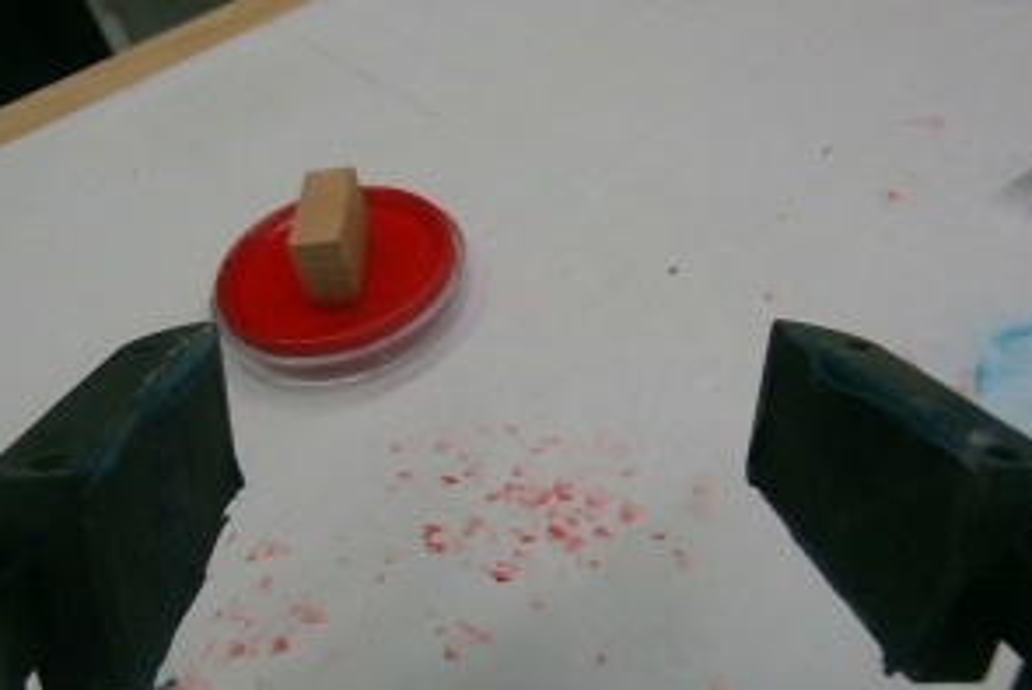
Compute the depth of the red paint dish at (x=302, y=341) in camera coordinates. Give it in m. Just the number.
0.21
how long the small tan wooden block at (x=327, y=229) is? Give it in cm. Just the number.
4
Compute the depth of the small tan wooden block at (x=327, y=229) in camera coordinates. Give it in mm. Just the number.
206
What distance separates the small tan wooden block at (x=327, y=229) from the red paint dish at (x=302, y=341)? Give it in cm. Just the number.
3
